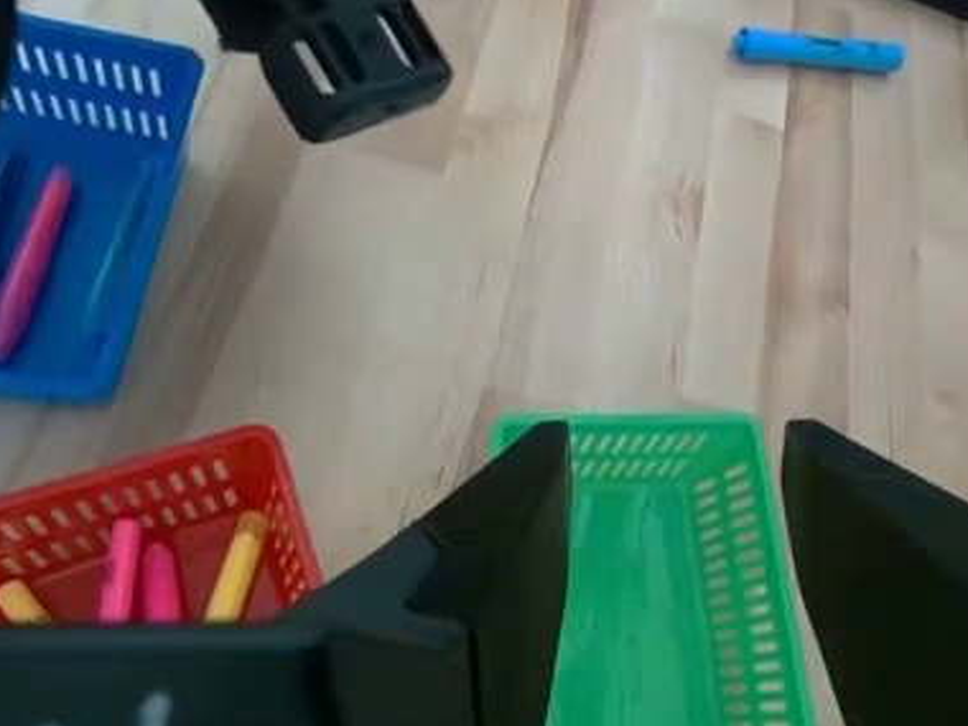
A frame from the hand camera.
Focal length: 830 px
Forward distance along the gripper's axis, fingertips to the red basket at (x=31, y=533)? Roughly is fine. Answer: 13 cm
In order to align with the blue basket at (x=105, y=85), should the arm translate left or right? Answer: left
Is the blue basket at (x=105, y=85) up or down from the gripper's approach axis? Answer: up
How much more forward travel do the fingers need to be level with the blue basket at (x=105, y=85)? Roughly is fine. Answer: 26 cm
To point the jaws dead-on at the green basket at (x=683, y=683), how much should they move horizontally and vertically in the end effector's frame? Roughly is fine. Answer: right by 2 cm, down by 20 cm
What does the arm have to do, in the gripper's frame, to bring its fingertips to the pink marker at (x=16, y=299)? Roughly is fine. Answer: left by 24 cm, down by 5 cm, forward by 21 cm
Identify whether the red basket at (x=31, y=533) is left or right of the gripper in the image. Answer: left
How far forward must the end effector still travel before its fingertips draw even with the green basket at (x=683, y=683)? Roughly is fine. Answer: 17 cm
